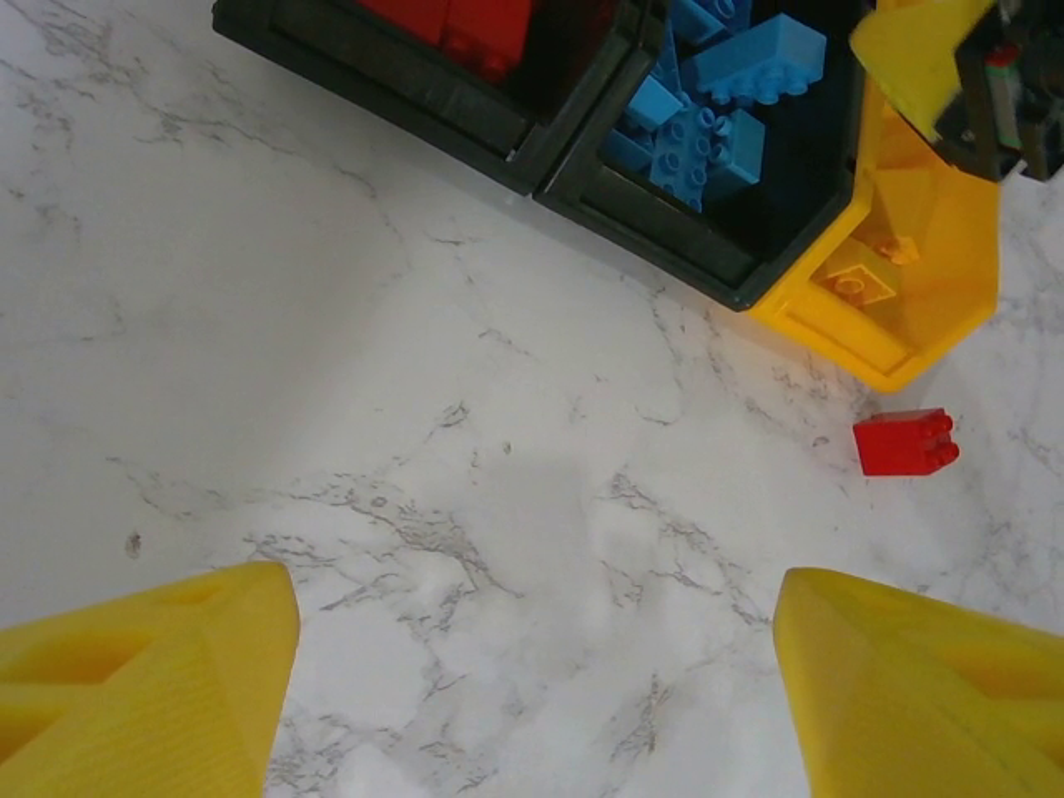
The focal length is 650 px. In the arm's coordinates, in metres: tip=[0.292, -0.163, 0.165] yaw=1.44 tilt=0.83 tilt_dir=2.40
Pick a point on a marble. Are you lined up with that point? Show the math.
Marble: at (416, 416)
Where the gripper would land if lowered vertically: (302, 530)
Offset right in the image ≈ 0.040 m
Offset up in the image ≈ 0.042 m
Image right, in the arm's axes = (cos(yaw), sin(yaw)) = (cos(1.44), sin(1.44)) = (0.130, 0.991)
Image up, in the arm's axes = (-sin(yaw), cos(yaw)) = (-0.991, 0.130)
Move = offset right × image right + offset up × image up = 0.040 × (0.130, 0.991) + 0.042 × (-0.991, 0.130) = (-0.036, 0.045) m
New position = tip + move = (0.292, -0.163) + (-0.036, 0.045) = (0.256, -0.118) m
Distance to move = √((-0.036)² + 0.045²) = 0.058 m
Lined up (within 0.02 m)? 0.058 ≥ 0.02, so no
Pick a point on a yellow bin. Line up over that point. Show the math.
Yellow bin: at (931, 250)
Where the gripper would land if lowered vertically: (302, 530)
Offset right in the image ≈ 0.315 m
Offset up in the image ≈ 0.147 m
Image right, in the arm's axes = (cos(yaw), sin(yaw)) = (cos(1.44), sin(1.44)) = (0.130, 0.991)
Image up, in the arm's axes = (-sin(yaw), cos(yaw)) = (-0.991, 0.130)
Move = offset right × image right + offset up × image up = 0.315 × (0.130, 0.991) + 0.147 × (-0.991, 0.130) = (-0.105, 0.331) m
New position = tip + move = (0.292, -0.163) + (-0.105, 0.331) = (0.187, 0.168) m
Distance to move = √((-0.105)² + 0.331²) = 0.347 m
Lined up to begin with (within 0.02 m)? 0.347 ≥ 0.02, so no
